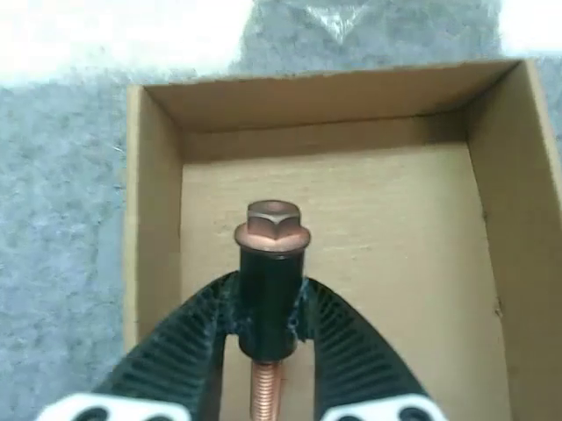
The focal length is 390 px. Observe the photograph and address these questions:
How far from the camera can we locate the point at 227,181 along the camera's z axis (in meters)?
0.19

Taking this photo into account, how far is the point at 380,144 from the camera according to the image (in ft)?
0.63

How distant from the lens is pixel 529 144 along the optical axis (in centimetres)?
14.9

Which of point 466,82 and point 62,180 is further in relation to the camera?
point 62,180

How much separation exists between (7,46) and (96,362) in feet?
0.54

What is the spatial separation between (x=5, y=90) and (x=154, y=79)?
7.3 centimetres

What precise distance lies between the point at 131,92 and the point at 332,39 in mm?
111

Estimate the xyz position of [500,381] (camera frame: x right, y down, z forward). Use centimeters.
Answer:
(9.1, 7.4, 17.3)

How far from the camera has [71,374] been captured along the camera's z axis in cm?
17.1

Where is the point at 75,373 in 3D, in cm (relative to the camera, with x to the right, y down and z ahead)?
(-9.3, 7.0, 17.1)

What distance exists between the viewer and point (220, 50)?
20.2cm

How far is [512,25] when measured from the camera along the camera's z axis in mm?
207

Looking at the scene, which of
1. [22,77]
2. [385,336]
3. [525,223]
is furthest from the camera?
[22,77]

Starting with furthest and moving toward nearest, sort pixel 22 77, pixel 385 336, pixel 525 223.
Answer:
pixel 22 77, pixel 385 336, pixel 525 223

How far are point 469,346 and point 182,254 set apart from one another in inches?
5.27

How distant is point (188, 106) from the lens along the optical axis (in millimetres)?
162

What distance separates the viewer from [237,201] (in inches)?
7.28

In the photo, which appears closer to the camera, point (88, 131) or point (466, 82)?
point (466, 82)

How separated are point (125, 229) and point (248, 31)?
128 mm

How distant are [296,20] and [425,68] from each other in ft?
0.29

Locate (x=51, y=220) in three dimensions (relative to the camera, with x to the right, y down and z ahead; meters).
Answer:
(-0.110, 0.004, 0.183)

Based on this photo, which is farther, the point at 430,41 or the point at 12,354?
the point at 430,41

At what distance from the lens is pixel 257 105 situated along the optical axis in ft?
0.55
